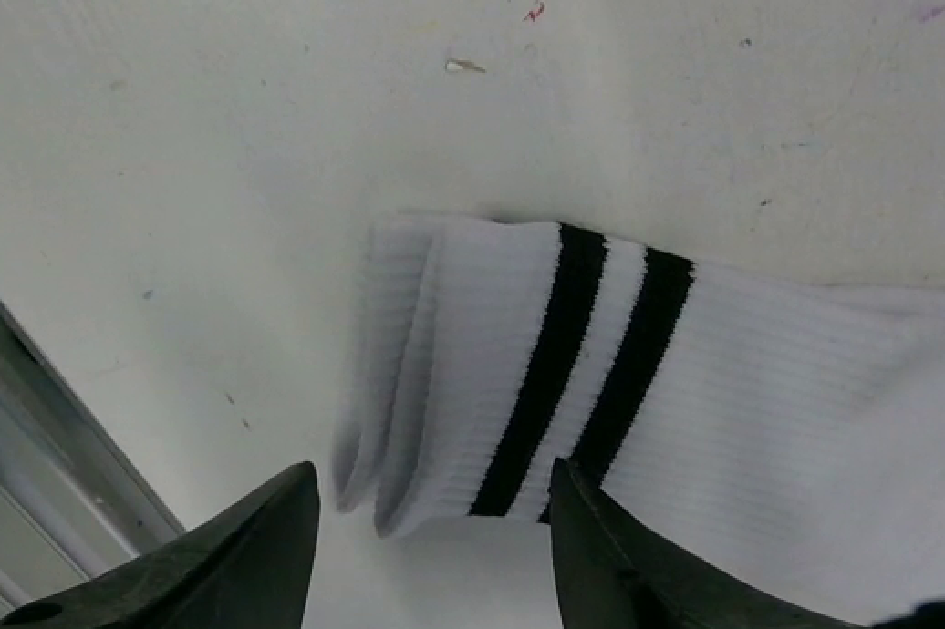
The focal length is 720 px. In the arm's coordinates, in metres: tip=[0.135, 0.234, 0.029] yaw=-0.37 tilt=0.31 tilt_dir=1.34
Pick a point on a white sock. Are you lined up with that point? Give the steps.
White sock: pixel (820, 438)
Spot straight below the gripper: (437, 427)
Gap right in the image ≈ 0.089 m
Gap up in the image ≈ -0.002 m
Image right, in the arm's axes = (cos(yaw), sin(yaw)) = (cos(-0.37), sin(-0.37)) = (0.932, -0.362)
Image up, in the arm's axes = (-sin(yaw), cos(yaw)) = (0.362, 0.932)
Move = gap right * image right + gap up * image up = 0.089 * (0.932, -0.362) + (-0.002) * (0.362, 0.932) = (0.082, -0.034) m
Goal = tip + move = (0.135, 0.234) + (0.082, -0.034) = (0.217, 0.200) m
Distance to move = sqrt(0.082^2 + (-0.034)^2) = 0.089 m
Lined up (within 0.02 m)? 0.089 >= 0.02, so no
